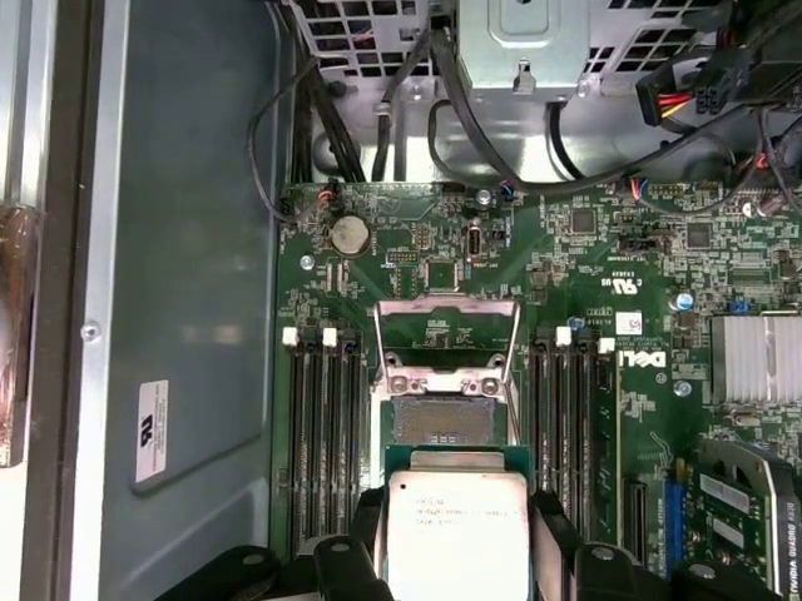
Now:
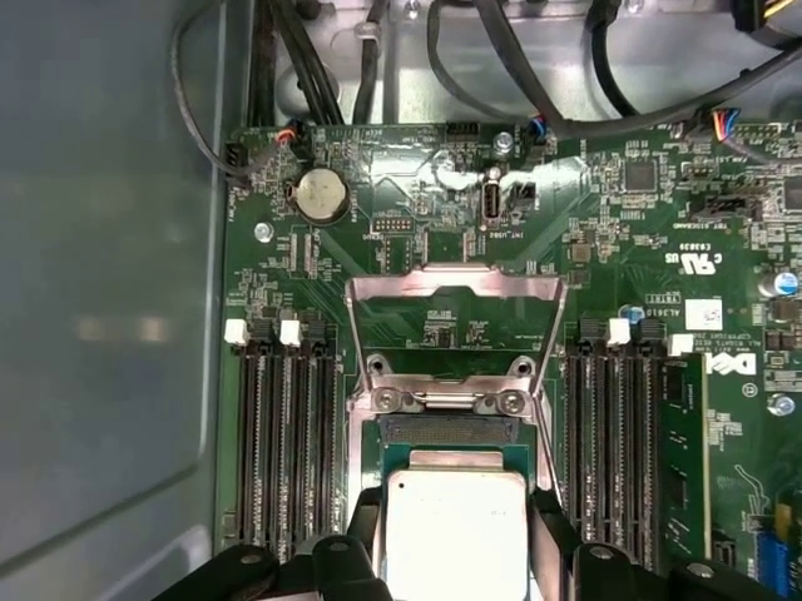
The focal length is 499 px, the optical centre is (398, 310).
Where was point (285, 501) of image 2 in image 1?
[324, 460]
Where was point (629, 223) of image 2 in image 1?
[575, 256]
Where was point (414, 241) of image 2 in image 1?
[418, 269]
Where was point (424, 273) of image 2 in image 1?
[425, 297]
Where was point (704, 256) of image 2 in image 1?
[629, 280]
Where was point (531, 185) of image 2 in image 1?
[503, 230]
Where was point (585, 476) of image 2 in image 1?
[542, 440]
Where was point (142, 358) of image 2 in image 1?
[233, 355]
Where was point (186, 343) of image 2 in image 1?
[255, 345]
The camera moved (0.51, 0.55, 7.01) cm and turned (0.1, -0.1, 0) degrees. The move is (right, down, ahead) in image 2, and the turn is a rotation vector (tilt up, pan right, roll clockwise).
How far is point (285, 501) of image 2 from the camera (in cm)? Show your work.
Match in image 1: (324, 460)
Lens distortion: small
Without the rotation = (324, 460) rotated by (-0.1, 0.1, 0) degrees = (325, 461)
Shift in x = 325 - 285 = 40 px
Pixels from centre = 325 - 398 = -73 px
Depth = (focal length · move right - pixels from centre · move ahead) / shift = (499 · 0.51 - (-73) · 7.01) / 40 = (254.49 - (-511.73)) / 40 = 766.22 / 40 = 19.2 cm
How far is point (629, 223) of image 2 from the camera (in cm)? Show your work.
Match in image 1: (575, 256)
Lens distortion: small
Without the rotation = (575, 256) rotated by (-0.1, 0.1, 0) degrees = (576, 257)
Shift in x = 576 - 629 = -53 px
Pixels from centre = 576 - 398 = 178 px
Depth = (focal length · move right - pixels from centre · move ahead) / shift = (499 · 0.51 - 178 · 7.01) / (-53) = (254.49 - 1247.78) / (-53) = -993.29 / (-53) = 18.7 cm
